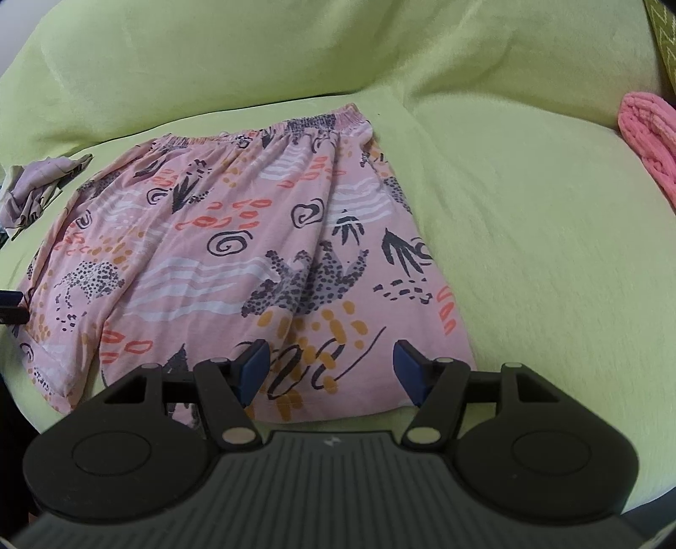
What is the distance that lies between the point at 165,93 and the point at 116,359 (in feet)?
1.885

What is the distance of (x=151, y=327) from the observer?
22.6 cm

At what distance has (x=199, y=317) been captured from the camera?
0.232 meters

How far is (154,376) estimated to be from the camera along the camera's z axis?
76 millimetres

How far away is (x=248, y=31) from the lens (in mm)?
403

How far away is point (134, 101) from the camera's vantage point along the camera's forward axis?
0.516 metres

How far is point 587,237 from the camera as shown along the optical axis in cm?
25.1

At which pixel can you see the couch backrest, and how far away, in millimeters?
(295, 50), 440 millimeters

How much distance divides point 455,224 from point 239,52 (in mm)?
479

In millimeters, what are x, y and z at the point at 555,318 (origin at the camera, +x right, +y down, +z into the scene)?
(179, 33, 211)

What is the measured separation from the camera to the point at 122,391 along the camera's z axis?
0.070 meters

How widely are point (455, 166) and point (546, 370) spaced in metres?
0.254

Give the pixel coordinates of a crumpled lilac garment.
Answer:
(38, 190)

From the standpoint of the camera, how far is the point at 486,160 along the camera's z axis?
0.338m

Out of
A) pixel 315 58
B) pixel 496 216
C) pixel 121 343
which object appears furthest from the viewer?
pixel 315 58

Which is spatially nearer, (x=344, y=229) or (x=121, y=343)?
(x=121, y=343)

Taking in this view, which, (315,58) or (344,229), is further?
(315,58)

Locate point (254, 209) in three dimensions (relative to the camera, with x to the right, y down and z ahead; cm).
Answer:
(-8.4, -6.9, 30.8)

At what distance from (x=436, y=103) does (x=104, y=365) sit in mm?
557
